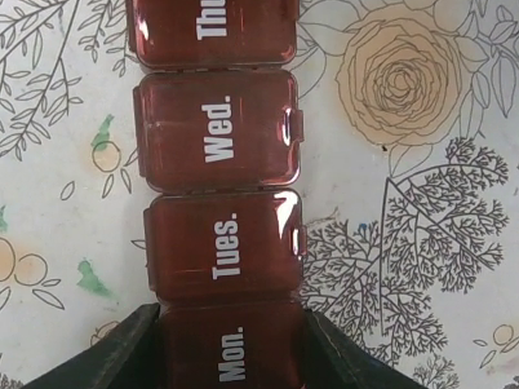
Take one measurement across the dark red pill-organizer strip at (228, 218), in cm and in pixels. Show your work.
True size ≈ 3.9 cm
Endpoints: (145, 224), (301, 213)
Size in pixels = √((301 − 145)² + (224 − 213)²) = 156 px
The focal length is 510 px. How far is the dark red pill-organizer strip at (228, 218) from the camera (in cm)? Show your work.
Depth = focal length × true size ÷ size in pixels = 510 × 3.9 ÷ 156 = 12.8 cm
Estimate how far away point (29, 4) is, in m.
0.13
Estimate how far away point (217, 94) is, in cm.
12.1
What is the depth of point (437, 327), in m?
0.17
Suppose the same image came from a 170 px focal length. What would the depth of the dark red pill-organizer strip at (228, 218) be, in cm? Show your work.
Depth = focal length × true size ÷ size in pixels = 170 × 3.9 ÷ 156 = 4.2 cm
